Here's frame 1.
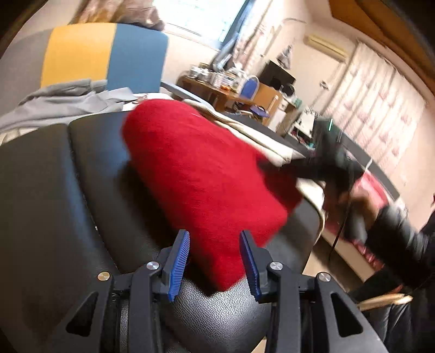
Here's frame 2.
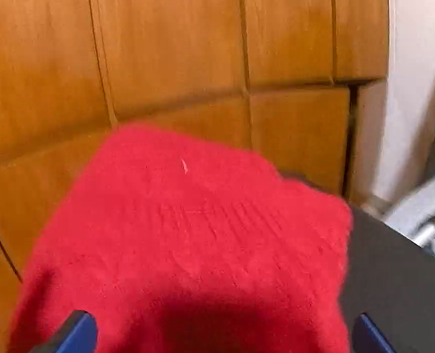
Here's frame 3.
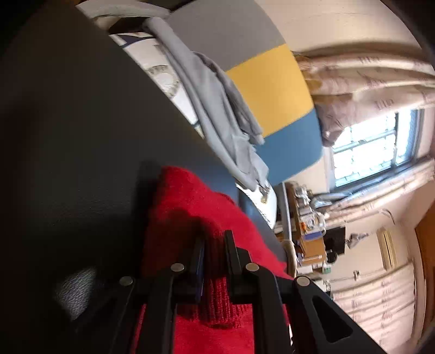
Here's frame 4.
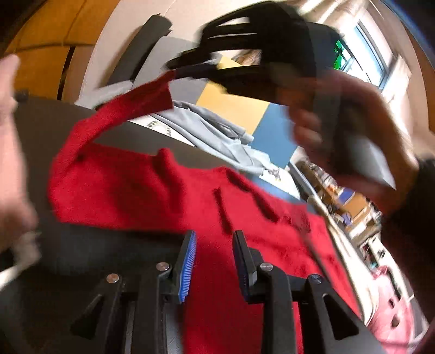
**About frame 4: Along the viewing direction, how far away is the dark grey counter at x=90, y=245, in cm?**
The dark grey counter at x=90, y=245 sits about 13 centimeters away.

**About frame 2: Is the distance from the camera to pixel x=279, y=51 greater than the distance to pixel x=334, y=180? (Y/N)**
N

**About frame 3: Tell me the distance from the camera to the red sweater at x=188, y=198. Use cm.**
The camera is 14 centimeters from the red sweater at x=188, y=198.

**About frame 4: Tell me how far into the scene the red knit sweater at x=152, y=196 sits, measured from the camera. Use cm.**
The depth is 20 centimeters.

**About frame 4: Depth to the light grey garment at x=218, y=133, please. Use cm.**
Looks like 78 centimeters.

